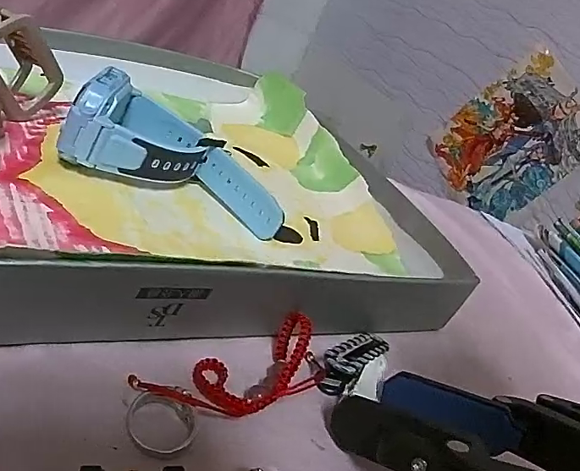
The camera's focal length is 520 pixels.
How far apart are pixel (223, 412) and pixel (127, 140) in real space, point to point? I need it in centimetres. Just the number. 12.2
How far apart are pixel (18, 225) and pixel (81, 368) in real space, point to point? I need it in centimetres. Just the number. 6.7
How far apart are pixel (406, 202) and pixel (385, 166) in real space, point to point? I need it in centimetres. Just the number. 94.8
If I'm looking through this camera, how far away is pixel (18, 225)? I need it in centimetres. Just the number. 17.1
